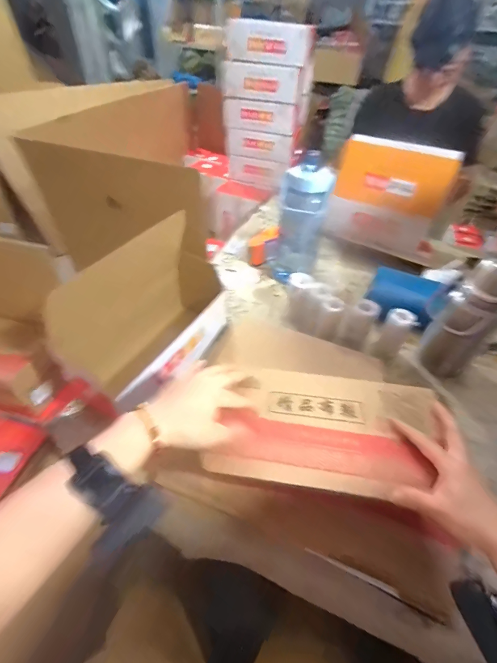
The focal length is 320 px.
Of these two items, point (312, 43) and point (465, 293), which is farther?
point (312, 43)

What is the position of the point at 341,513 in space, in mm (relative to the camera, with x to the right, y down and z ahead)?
(135, 263, 461)

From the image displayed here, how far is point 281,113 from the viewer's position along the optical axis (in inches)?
52.58

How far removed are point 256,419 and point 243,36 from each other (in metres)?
1.479

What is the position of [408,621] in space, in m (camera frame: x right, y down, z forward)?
(0.215, 0.390, 0.429)

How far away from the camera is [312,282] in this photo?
0.703 metres

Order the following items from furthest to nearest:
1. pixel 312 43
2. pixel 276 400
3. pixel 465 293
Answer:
pixel 312 43
pixel 465 293
pixel 276 400

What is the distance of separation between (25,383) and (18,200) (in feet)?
6.241

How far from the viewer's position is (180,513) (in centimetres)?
46.0

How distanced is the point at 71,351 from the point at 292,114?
132.2 centimetres

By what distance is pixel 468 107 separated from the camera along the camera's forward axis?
3.600 ft

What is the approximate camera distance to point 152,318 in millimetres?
641

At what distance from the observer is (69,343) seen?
1.551 ft

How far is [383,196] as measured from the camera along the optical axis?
101.0 cm

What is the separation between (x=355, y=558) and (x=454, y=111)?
1419mm

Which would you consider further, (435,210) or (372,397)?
(435,210)

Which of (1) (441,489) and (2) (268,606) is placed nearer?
(1) (441,489)

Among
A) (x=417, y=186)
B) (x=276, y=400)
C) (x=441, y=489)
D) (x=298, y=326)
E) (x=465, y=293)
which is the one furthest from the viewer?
(x=417, y=186)

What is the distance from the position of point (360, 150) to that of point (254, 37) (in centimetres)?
72.4

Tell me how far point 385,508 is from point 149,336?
1.667 ft

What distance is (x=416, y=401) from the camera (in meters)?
0.423

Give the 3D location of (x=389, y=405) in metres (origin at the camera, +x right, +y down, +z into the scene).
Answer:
(0.188, 0.099, 0.422)

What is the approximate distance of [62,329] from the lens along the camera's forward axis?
44.5 centimetres
